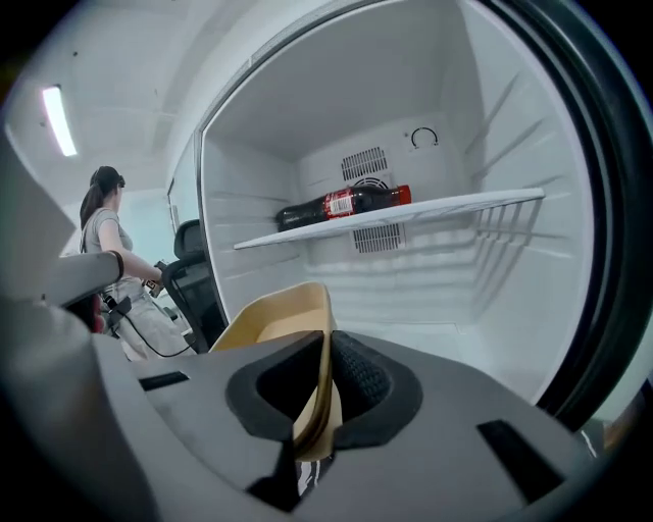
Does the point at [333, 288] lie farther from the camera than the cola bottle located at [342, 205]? yes
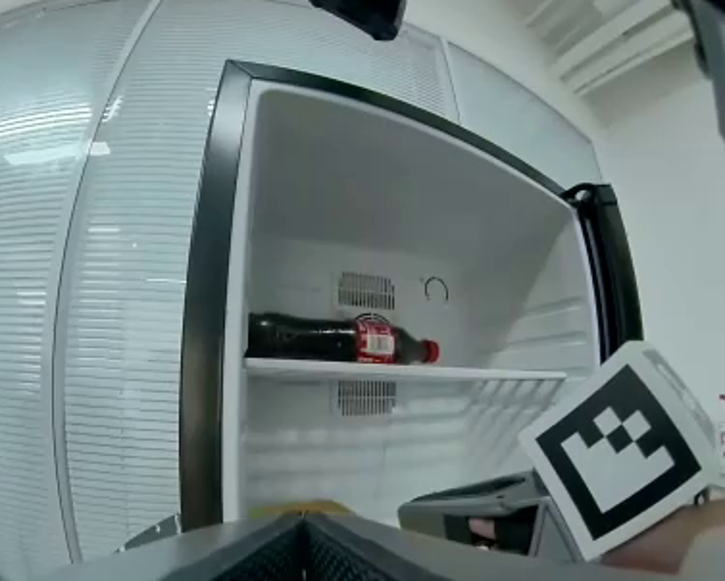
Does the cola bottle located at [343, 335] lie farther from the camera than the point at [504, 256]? no
